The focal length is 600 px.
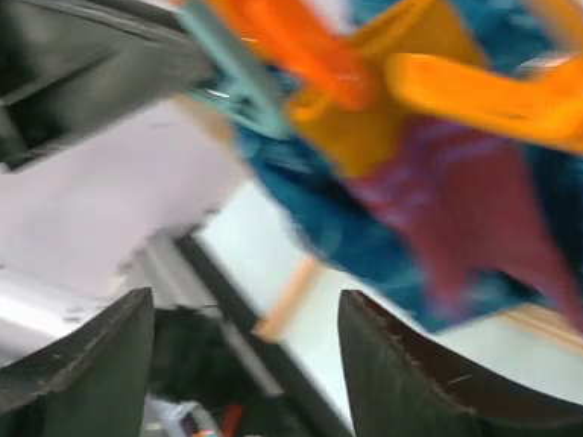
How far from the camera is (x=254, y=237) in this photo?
71.5cm

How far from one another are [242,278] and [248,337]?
75mm

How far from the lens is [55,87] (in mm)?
211

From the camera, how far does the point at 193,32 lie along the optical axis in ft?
0.617

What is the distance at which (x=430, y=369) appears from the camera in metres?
0.094

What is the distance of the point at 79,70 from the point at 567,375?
41.9cm

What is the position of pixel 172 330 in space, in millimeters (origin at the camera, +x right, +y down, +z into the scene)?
(-122, 113, 600)

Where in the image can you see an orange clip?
(515, 100)

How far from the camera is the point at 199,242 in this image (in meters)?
0.768

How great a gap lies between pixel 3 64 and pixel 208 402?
47.8 centimetres

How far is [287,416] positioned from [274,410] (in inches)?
0.72

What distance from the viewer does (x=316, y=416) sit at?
56.2 centimetres

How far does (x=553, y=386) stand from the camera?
18.37 inches

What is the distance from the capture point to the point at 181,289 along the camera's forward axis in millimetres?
671

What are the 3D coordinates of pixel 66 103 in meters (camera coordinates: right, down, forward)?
(-0.083, -0.042, 0.213)
